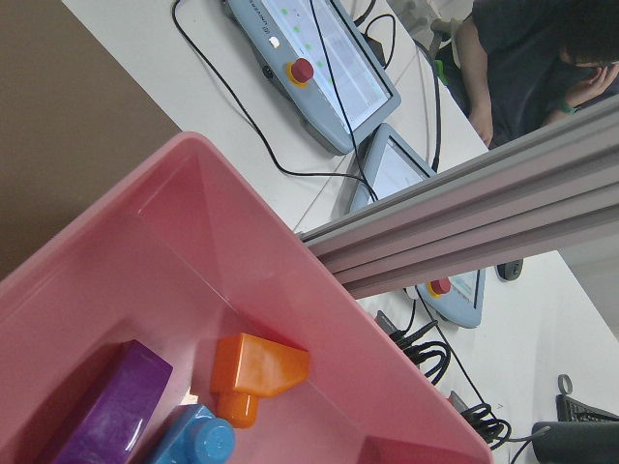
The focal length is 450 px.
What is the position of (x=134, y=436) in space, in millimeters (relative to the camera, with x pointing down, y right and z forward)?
(107, -93, 238)

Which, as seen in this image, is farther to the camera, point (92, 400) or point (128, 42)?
point (128, 42)

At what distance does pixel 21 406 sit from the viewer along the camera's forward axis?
0.242 meters

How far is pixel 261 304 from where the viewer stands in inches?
12.95

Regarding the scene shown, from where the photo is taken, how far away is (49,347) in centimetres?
25.8

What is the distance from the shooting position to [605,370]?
1.111 meters

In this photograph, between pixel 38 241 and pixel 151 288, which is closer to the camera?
pixel 38 241

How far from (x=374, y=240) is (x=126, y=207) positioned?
17.0cm

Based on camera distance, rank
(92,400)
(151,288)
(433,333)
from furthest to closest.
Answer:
(433,333) > (151,288) > (92,400)

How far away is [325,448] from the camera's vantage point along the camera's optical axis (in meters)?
0.364

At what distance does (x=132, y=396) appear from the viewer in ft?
0.810

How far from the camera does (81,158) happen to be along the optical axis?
0.305 metres

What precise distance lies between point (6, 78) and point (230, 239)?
7.00 inches

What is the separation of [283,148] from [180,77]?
15.3 centimetres

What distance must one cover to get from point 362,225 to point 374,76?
0.497 meters

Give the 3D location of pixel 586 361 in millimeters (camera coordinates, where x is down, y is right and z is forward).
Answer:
(295, 646, 1046)

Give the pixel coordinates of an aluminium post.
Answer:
(464, 213)

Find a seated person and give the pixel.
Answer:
(542, 47)

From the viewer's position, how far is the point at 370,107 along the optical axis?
69.7 centimetres
